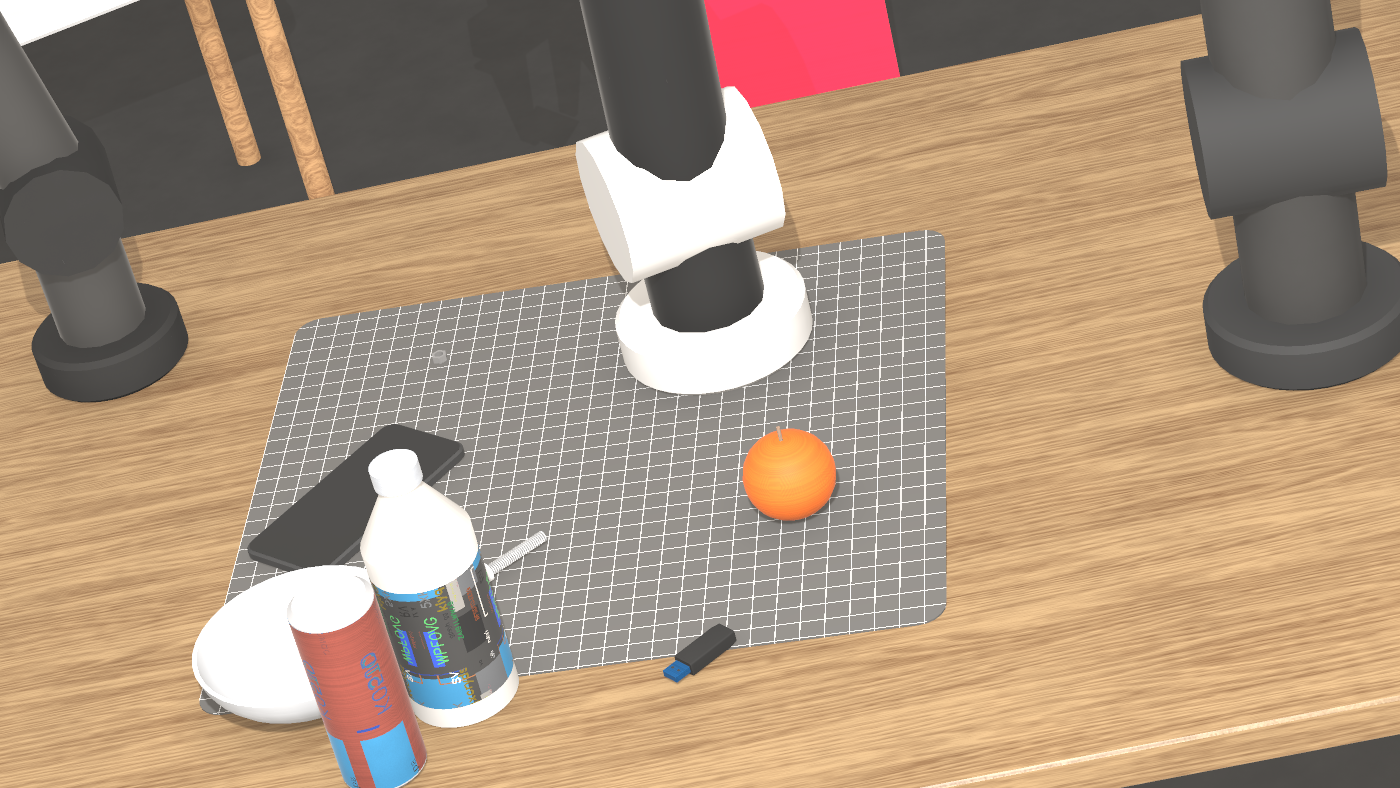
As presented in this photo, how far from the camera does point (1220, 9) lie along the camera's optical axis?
217.4 centimetres

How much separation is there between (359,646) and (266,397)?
488 mm

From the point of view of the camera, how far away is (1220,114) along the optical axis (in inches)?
86.25

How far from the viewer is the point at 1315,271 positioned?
225.3 centimetres

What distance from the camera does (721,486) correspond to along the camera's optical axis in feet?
7.618

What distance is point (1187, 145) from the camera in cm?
254.7

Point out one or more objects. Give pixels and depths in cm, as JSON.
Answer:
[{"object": "can", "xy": [357, 682], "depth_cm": 208.6}, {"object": "plug", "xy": [701, 652], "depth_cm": 216.8}]

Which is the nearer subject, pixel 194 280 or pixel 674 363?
pixel 674 363

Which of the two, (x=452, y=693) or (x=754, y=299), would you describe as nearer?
(x=452, y=693)

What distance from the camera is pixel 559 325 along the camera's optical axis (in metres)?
2.523

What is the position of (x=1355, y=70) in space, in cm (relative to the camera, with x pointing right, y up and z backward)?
(40.4, 19.9, -218.7)

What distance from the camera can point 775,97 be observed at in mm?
3815

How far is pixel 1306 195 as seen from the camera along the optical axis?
2221 mm

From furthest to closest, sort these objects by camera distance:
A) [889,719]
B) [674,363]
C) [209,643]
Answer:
[674,363], [209,643], [889,719]

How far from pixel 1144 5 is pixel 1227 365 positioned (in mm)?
1800

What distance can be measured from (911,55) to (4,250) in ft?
3.530

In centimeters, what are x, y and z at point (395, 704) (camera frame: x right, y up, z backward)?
(-18.1, -18.5, -211.0)

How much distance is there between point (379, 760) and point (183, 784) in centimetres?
14.5
